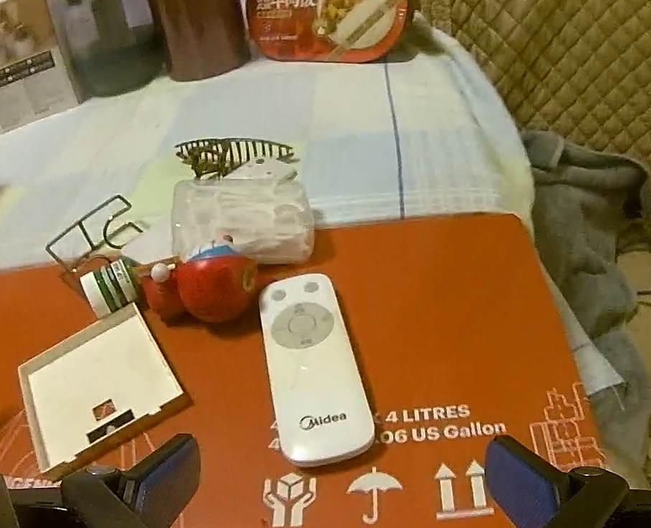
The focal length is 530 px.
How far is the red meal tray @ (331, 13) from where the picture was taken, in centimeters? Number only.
56.4
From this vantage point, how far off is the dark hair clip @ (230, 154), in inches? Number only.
16.5
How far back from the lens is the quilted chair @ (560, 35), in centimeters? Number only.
61.0
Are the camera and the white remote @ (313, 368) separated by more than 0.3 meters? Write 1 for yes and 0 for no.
0
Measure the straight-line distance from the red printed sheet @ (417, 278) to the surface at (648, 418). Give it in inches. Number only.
15.5
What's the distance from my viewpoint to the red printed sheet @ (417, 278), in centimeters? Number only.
30.5
